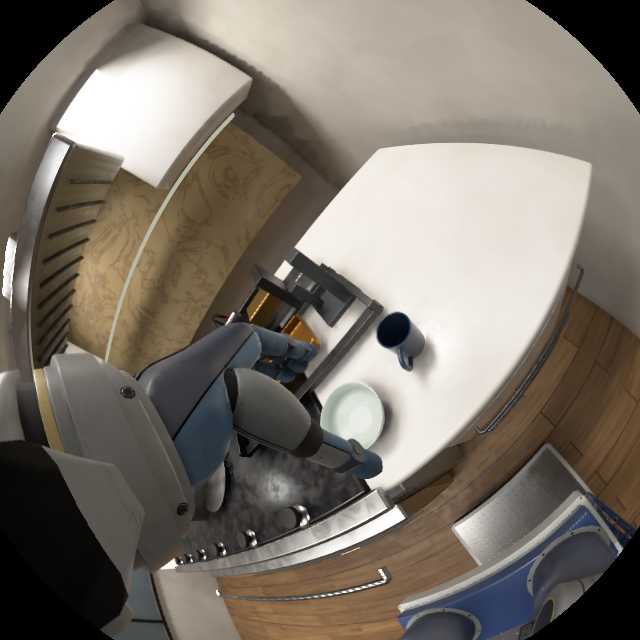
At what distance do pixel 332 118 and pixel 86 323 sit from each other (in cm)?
294.6

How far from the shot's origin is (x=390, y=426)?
0.420 metres

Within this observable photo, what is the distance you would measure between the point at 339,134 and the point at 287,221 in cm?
127.5

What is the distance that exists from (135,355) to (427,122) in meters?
3.153

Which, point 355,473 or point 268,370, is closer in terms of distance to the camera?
point 355,473

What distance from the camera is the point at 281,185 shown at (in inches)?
70.96

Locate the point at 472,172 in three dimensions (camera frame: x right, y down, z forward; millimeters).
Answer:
(473, -457, 495)

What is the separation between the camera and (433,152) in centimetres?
65.9

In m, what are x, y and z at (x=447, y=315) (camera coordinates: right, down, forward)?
(0.268, -0.009, 0.431)

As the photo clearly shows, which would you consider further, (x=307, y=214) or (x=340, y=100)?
(x=307, y=214)

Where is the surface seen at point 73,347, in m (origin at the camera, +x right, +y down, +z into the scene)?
(-2.579, 0.288, 1.381)

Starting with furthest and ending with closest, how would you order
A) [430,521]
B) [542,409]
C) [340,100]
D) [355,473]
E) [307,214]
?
[307,214] > [340,100] > [430,521] > [542,409] > [355,473]

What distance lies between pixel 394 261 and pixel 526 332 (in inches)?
15.55

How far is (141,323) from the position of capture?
6.074 feet

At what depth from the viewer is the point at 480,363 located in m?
0.342

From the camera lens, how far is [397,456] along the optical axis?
0.377 m

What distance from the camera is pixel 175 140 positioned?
35.91 inches

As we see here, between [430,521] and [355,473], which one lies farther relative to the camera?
[430,521]

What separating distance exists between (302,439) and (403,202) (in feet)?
2.607

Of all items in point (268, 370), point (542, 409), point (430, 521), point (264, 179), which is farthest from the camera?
point (264, 179)

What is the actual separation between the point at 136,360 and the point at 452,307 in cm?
287.4

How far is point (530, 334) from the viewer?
11.26 inches

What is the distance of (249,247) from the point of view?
241.9 centimetres
